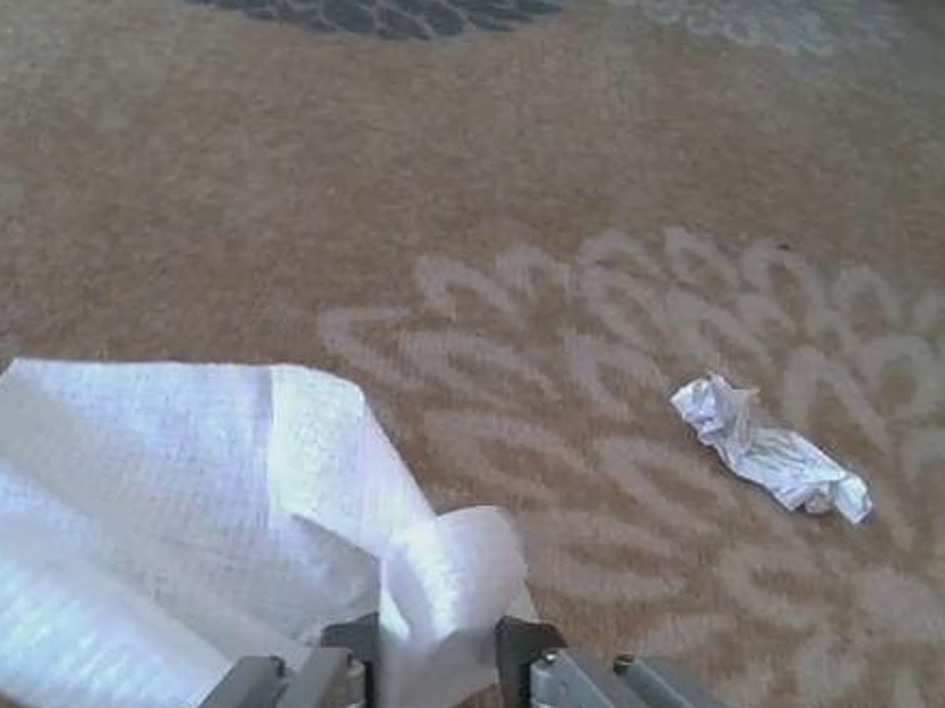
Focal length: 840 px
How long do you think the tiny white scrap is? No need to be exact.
8 cm
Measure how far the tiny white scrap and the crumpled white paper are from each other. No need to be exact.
21 cm
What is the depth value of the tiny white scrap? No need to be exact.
30 cm
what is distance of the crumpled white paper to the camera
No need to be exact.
23 cm
